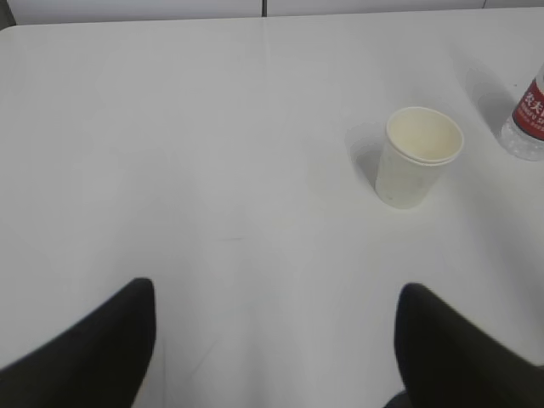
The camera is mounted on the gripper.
If I put my fingers on the right side of the cup, from the camera's view, are they between the cup and the bottle near column 522, row 133?
Yes
If this image were rotated 180 degrees, on which side of the cup would the bottle near column 522, row 133 be, right or left?
Left
